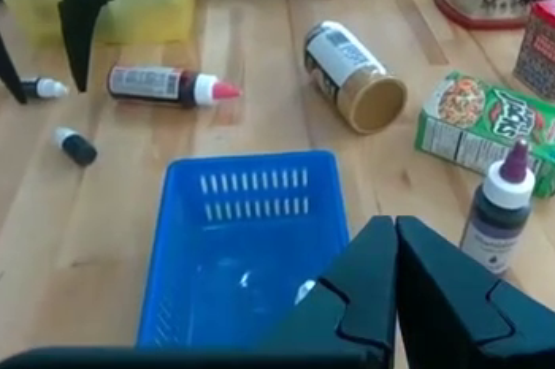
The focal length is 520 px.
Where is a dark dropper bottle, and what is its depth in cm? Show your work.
Pixel: (500, 216)
Opposite edges: (475, 192), (528, 215)
Span in the image = sqrt((528 - 475)^2 + (215 - 192)^2) = 58 px
Real span: about 3.4 cm
Distance from the camera = focal length * real span / span in the image = 520 * 3.4 / 58 = 30.5 cm
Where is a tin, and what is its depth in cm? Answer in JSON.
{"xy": [346, 73], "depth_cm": 44.6}
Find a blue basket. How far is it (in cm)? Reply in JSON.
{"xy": [248, 246], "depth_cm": 36.9}
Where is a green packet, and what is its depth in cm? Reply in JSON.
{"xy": [495, 124], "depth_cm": 42.1}
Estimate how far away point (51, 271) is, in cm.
34.5
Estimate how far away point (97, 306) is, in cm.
32.8
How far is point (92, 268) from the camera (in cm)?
34.9
